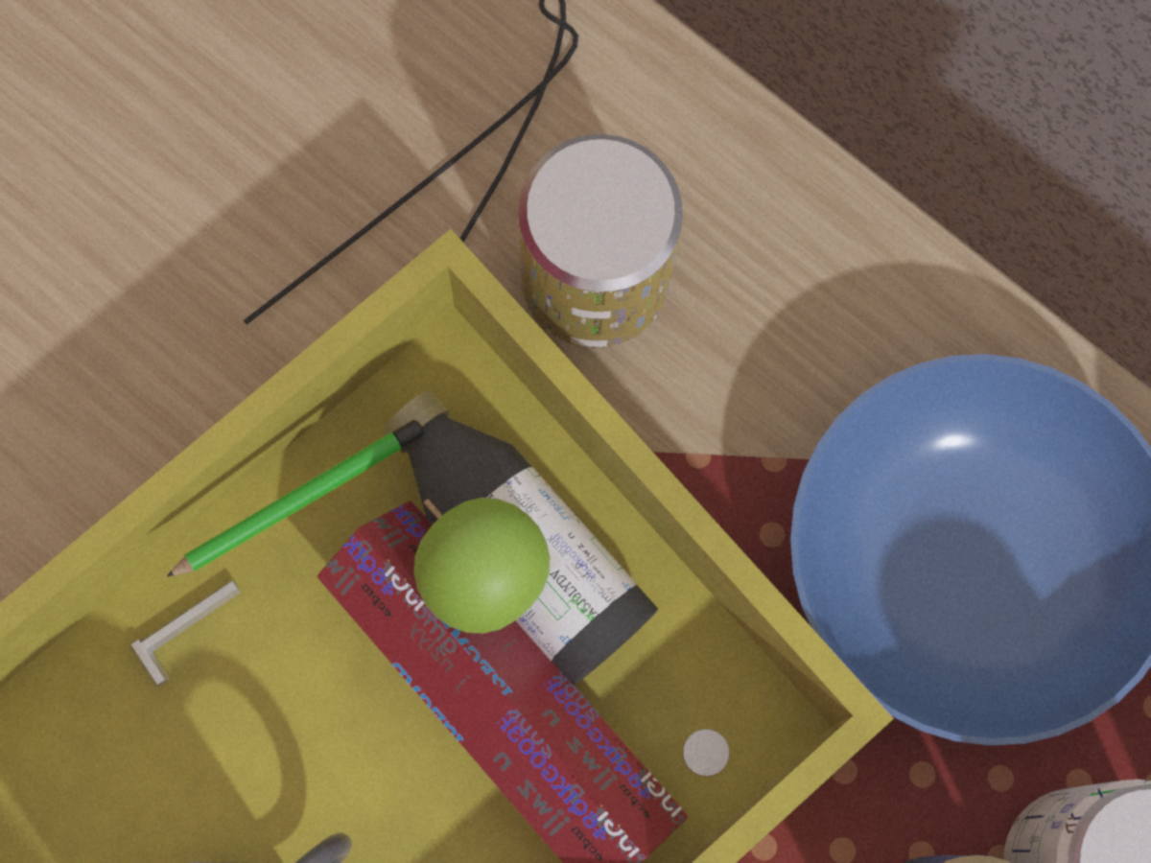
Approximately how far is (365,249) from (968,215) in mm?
660

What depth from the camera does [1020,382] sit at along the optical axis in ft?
3.197

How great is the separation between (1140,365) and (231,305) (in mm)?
799

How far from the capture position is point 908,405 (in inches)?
38.62

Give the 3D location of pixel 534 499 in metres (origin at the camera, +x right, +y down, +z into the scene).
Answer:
(-0.019, 0.031, 0.944)

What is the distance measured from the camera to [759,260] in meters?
1.025

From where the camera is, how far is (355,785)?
3.165ft

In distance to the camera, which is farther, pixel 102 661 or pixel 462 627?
pixel 102 661

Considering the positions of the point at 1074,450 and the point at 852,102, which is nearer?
the point at 1074,450

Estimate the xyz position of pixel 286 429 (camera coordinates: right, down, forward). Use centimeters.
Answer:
(-13.7, -0.1, 96.9)

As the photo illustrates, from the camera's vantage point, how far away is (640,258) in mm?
909

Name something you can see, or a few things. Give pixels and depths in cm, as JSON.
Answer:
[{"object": "bowl", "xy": [980, 548], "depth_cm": 99.2}, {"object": "hex key", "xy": [176, 628], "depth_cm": 97.2}]

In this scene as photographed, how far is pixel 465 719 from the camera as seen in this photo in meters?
0.928

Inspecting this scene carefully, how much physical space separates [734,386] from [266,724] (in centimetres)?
28.0

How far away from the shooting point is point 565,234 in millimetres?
911

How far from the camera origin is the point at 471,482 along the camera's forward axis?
94.1 centimetres

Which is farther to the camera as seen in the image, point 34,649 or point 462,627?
point 34,649

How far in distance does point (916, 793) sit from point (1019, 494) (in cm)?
15.4
